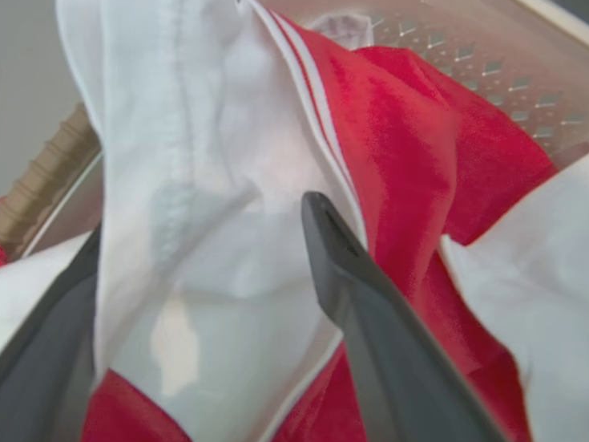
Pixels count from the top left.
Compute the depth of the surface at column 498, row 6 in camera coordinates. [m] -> 0.144 m
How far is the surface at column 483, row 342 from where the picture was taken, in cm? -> 13.5 cm
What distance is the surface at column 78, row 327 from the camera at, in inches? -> 2.5 in
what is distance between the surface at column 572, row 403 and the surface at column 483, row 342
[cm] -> 3.0 cm
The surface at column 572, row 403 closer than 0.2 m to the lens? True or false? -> True
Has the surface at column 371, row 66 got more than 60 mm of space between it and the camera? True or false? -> True
